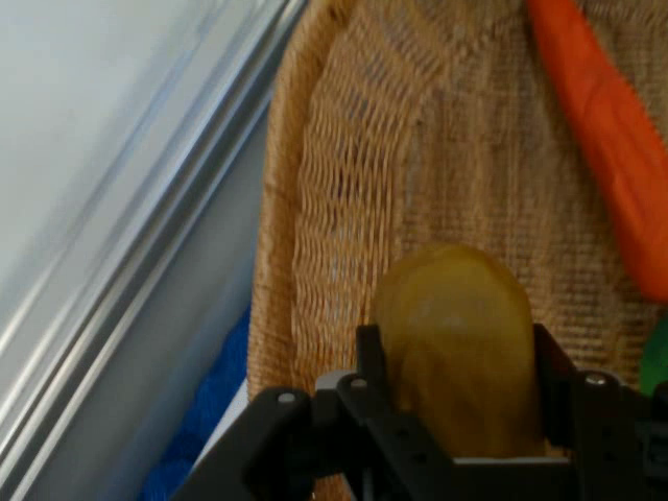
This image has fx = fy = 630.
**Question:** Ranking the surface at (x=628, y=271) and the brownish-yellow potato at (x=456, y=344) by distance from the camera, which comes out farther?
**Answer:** The surface at (x=628, y=271) is further.

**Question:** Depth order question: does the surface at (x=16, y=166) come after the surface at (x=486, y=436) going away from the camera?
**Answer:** Yes.

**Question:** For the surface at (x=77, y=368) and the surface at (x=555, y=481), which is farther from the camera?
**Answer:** the surface at (x=77, y=368)

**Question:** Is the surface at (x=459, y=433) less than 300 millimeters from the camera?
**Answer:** Yes.

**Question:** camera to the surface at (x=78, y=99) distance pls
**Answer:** 464 millimeters.

